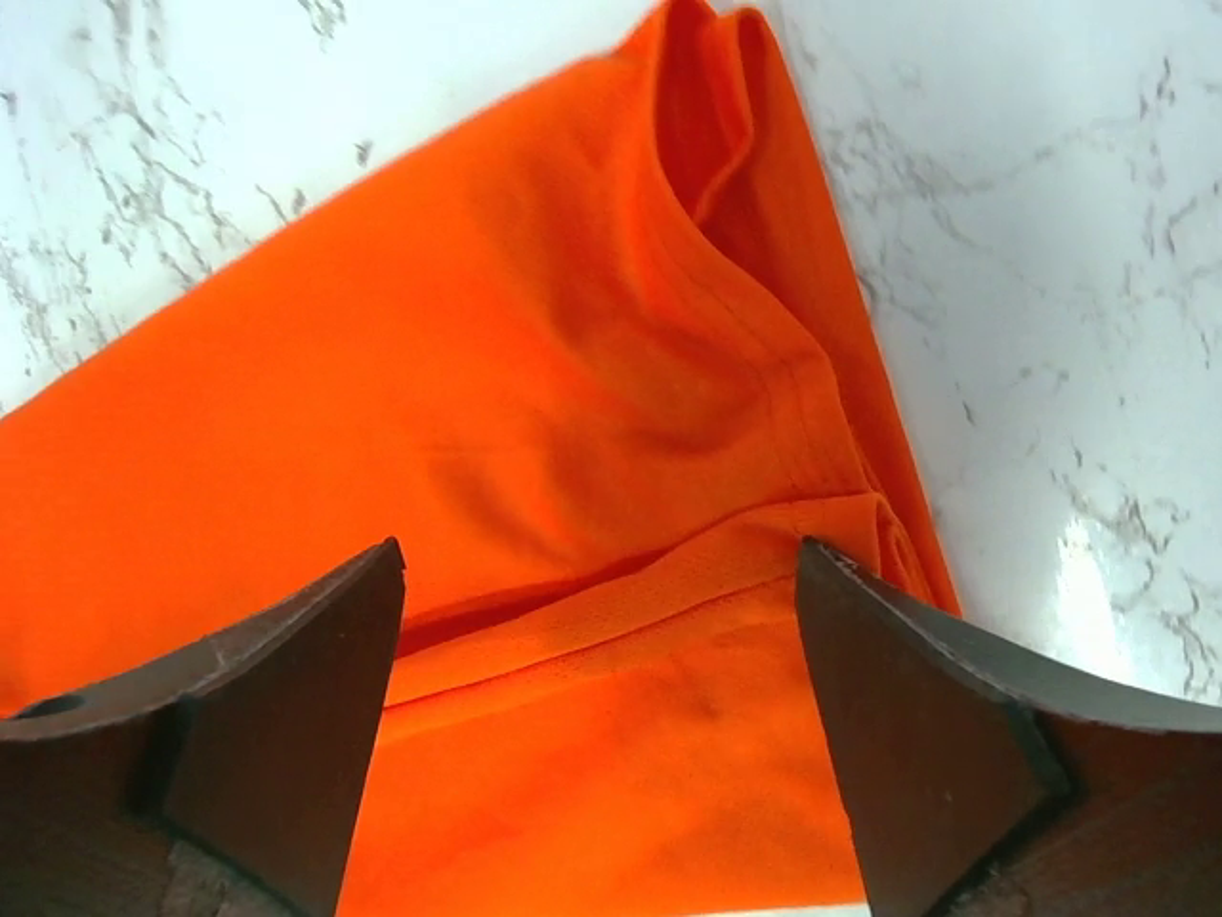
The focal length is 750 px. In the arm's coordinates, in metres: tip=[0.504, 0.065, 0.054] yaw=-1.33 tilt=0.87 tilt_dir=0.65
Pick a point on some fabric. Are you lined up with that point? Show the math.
Fabric: pixel (566, 354)
Where the gripper would land if lowered straight down: (654, 537)
Error right in the picture ≈ -0.020 m
Error up in the picture ≈ 0.043 m
Picture right, in the arm's axes = (cos(yaw), sin(yaw)) = (cos(-1.33), sin(-1.33)) = (0.238, -0.971)
Picture up, in the arm's axes = (-sin(yaw), cos(yaw)) = (0.971, 0.238)
Move = error right × picture right + error up × picture up = -0.020 × (0.238, -0.971) + 0.043 × (0.971, 0.238) = (0.037, 0.030) m
Goal = tip + move = (0.504, 0.065) + (0.037, 0.030) = (0.541, 0.095) m
Length of the move = √(0.037² + 0.030²) = 0.048 m
Lined up (within 0.02 m)? 0.048 ≥ 0.02, so no
